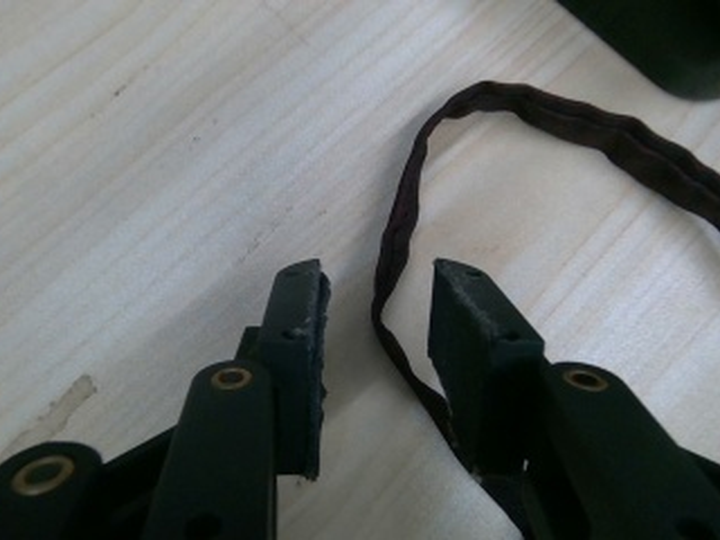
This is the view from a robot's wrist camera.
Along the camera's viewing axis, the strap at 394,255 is 126mm out.
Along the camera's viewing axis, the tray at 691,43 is 121mm out.
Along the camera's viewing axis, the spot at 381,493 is 121mm out.
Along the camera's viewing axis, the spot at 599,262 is 131mm out.
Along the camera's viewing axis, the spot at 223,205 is 129mm out.
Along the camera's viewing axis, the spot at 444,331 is 93mm out.
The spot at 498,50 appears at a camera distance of 137mm.
